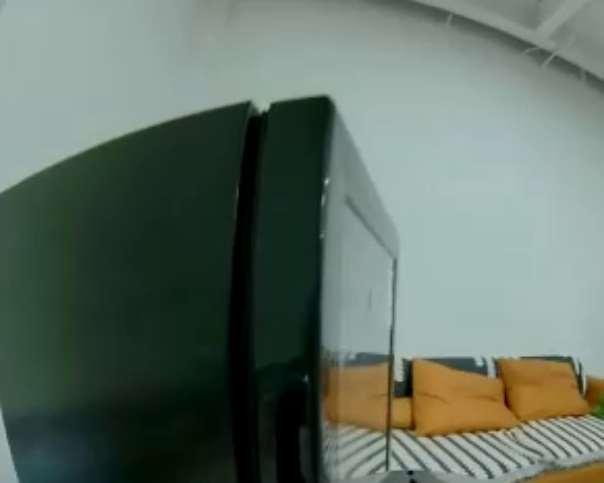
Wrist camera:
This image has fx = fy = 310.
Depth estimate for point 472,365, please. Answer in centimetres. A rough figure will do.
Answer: approximately 132 cm
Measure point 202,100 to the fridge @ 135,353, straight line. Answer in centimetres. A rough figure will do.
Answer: approximately 171 cm
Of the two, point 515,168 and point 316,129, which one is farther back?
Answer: point 515,168
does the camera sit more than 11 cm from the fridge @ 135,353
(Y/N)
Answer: Y
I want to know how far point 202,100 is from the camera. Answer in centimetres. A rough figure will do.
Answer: approximately 165 cm
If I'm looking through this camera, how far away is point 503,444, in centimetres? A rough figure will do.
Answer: approximately 86 cm
